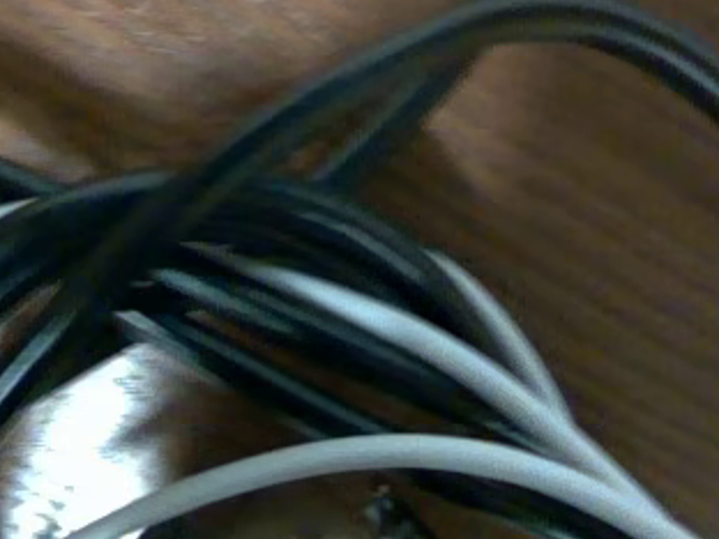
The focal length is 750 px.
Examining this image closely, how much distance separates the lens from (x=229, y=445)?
0.092 m

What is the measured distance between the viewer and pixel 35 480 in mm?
91

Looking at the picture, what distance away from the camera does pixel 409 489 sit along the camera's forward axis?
9.4 cm

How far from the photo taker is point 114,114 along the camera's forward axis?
85mm

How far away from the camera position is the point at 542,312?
92 millimetres

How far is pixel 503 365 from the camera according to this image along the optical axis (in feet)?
0.283

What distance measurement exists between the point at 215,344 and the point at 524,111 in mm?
44

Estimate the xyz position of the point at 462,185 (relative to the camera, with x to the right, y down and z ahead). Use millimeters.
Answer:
(11, -10, 89)

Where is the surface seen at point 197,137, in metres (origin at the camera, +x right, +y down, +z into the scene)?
(-0.019, -0.015, 0.086)

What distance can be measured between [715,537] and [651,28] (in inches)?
2.46

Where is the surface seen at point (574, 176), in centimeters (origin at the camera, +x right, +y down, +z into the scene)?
(2.4, -1.1, 9.0)

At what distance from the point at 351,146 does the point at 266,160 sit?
0.035ft

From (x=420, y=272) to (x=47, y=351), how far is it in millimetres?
40

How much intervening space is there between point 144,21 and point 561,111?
48mm

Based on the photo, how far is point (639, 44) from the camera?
0.283 feet

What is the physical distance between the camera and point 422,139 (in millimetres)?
88

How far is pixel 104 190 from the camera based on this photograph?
7.7cm
